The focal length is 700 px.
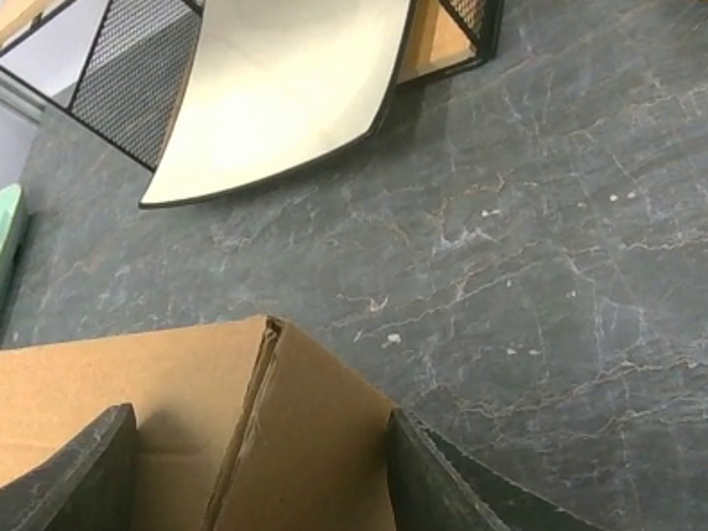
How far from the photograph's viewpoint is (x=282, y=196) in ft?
1.51

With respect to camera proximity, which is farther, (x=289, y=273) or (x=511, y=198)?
(x=289, y=273)

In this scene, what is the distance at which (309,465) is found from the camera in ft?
0.43

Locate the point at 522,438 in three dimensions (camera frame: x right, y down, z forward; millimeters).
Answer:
(68, 70, 287)

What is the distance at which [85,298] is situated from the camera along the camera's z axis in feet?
1.90

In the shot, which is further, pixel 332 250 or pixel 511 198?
pixel 332 250

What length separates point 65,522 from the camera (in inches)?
3.40

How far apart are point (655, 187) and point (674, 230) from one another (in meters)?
0.02

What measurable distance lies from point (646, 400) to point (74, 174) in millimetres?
610

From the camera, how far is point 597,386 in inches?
10.98

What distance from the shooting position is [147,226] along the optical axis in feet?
1.83

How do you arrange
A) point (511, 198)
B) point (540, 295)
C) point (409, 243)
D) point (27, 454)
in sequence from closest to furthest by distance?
point (27, 454) → point (540, 295) → point (511, 198) → point (409, 243)

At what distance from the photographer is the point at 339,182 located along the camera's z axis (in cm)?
42.9

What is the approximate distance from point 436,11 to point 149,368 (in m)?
0.32

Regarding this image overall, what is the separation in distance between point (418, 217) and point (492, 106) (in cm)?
6.8

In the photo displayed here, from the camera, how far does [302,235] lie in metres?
0.43

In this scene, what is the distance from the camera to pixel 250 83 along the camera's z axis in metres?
0.49

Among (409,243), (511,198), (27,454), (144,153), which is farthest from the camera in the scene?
(144,153)

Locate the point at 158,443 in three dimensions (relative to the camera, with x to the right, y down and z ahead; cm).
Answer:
(-3.9, 3.5, 13.3)

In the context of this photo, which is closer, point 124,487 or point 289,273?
point 124,487

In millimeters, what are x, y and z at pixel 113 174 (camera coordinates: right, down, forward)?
(-225, -85, 644)

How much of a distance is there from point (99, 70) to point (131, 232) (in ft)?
0.97

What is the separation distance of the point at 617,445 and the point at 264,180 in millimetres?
249
